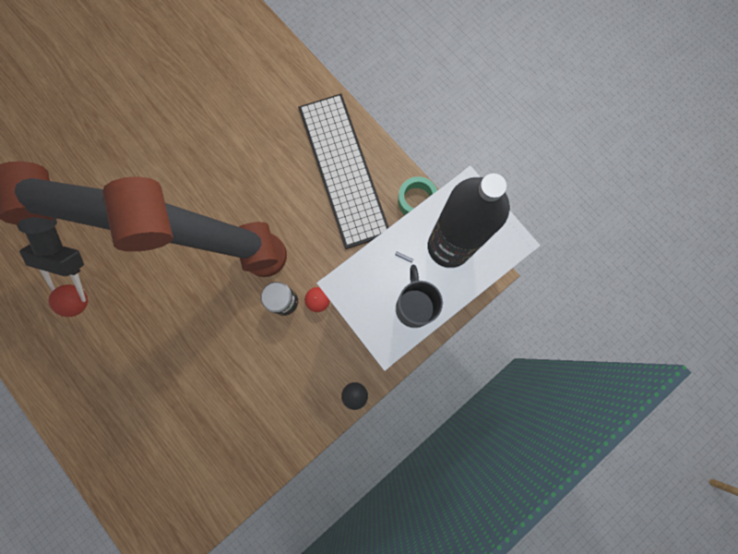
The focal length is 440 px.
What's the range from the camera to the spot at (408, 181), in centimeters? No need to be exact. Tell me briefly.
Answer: Roughly 116 centimeters from the viewpoint.
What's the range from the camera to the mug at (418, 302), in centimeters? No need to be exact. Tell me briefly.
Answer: Roughly 82 centimeters from the viewpoint.
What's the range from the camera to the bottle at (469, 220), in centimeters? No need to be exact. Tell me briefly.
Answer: Roughly 59 centimeters from the viewpoint.
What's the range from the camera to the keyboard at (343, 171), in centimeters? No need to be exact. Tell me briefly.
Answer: Roughly 119 centimeters from the viewpoint.
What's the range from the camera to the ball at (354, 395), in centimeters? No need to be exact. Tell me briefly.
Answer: Roughly 105 centimeters from the viewpoint.
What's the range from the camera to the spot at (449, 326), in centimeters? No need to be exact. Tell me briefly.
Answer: Roughly 114 centimeters from the viewpoint.
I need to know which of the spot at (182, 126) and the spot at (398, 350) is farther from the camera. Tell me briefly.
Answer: The spot at (182, 126) is the more distant one.
